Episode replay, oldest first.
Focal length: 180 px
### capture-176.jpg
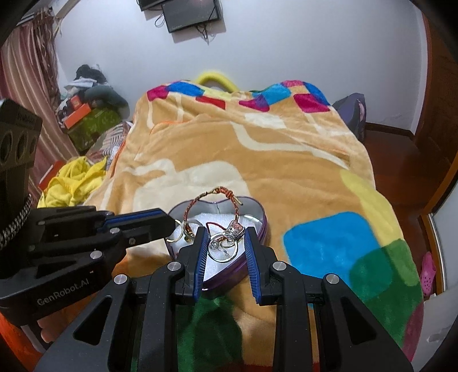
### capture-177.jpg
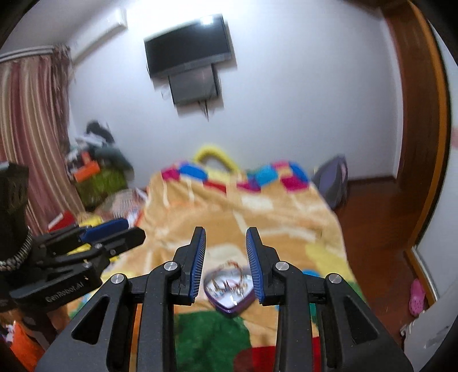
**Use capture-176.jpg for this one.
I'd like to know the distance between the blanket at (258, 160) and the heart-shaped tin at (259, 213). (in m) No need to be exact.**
The distance is about 0.11 meters.

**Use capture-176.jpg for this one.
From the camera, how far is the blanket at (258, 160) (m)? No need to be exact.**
0.25 meters, roughly.

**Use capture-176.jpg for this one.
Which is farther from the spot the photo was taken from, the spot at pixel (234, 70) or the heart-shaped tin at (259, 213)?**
The spot at pixel (234, 70), by depth.

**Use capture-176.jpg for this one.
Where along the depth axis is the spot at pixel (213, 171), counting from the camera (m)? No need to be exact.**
Maybe 0.26 meters.

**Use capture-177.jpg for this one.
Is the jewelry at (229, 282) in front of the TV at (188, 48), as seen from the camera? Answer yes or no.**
yes

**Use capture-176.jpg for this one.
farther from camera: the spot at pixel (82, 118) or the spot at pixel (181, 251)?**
My answer is the spot at pixel (82, 118).

